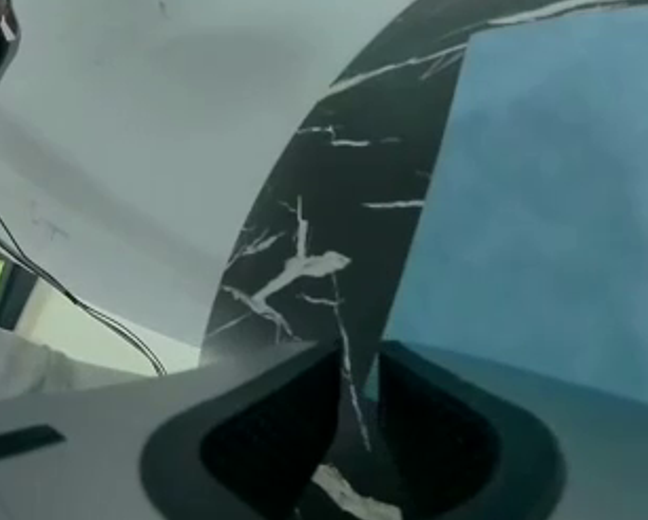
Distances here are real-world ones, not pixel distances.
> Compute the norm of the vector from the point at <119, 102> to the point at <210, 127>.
4.6in
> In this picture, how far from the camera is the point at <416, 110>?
8.2in
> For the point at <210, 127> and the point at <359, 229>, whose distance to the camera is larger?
The point at <210, 127>
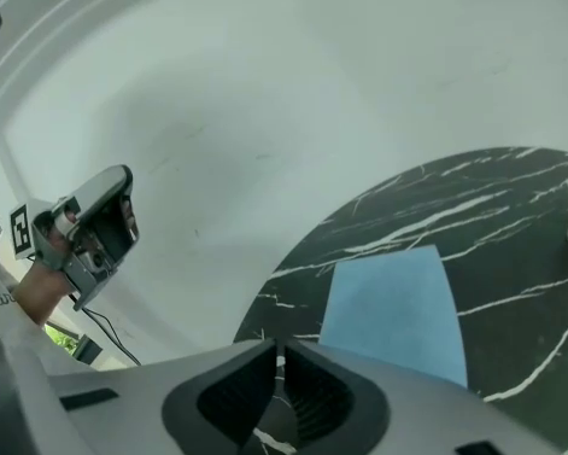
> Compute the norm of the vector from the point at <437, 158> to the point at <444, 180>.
6.2in
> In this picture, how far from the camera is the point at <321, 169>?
19.8in
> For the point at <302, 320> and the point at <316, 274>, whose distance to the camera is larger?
The point at <316, 274>
